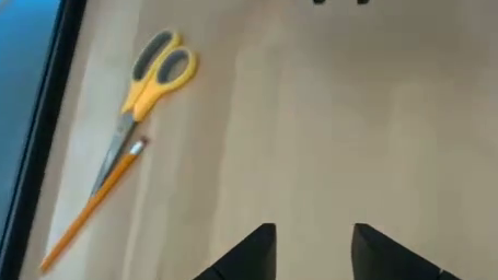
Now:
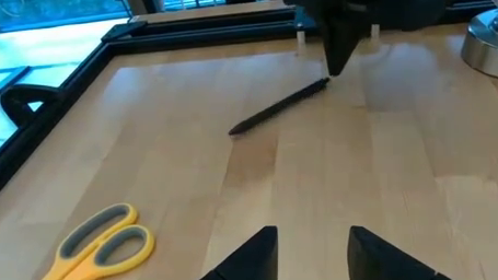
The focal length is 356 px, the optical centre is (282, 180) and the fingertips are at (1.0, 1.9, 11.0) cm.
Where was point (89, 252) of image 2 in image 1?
[152, 73]
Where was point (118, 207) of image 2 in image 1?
[164, 33]
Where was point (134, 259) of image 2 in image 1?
[184, 75]
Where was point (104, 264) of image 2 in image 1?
[165, 81]
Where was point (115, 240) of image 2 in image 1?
[168, 61]
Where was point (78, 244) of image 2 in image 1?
[144, 67]
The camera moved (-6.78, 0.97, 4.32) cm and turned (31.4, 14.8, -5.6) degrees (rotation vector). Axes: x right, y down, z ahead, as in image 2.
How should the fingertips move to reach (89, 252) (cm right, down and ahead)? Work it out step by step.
Match in image 1: (152, 73)
Lens distortion: small
Corrected for the turn = (152, 73) rotated by (-31.4, -14.8, 5.6) degrees = (40, 254)
Disparity in x = 40 - 89 = -49 px
Pixels from centre = 40 - 282 = -242 px
Depth = (focal length * move right - pixels from centre * move ahead) / disparity = (356 * (-6.78) - (-242) * 4.32) / (-49) = (-2413.68 - (-1045.44)) / (-49) = -1368.24 / (-49) = 27.9 cm
Right of the camera: about -15.3 cm
Down from the camera: about 5.7 cm
From the fingertips = (right, down, depth) - fingertips = (-15.3, 5.7, 27.9) - (1.0, 1.9, 11.0) = (-16.3, 3.8, 16.9) cm
Would the fingertips close on that exact spot? no
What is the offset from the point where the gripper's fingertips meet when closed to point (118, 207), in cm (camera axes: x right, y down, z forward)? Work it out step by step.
Match in image 1: (164, 33)
Lens distortion: small
Corrected for the turn = (164, 33) rotated by (-31.4, -14.8, 5.6) degrees = (69, 216)
Disparity in x = 69 - 118 = -49 px
Pixels from centre = 69 - 282 = -213 px
Depth = (focal length * move right - pixels from centre * move ahead) / disparity = (356 * (-6.78) - (-213) * 4.32) / (-49) = (-2413.68 - (-920.16)) / (-49) = -1493.52 / (-49) = 30.5 cm
Right of the camera = (x - centre x) * depth / focal length = (118 - 282) * 30.5 / 356 = -14.1 cm
Down from the camera = (y - centre y) * depth / focal length = (207 - 180) * 30.5 / 356 = 2.3 cm
From the fingertips = (right, down, depth) - fingertips = (-14.1, 2.3, 30.5) - (1.0, 1.9, 11.0) = (-15.1, 0.4, 19.5) cm
Would the fingertips close on that exact spot? no
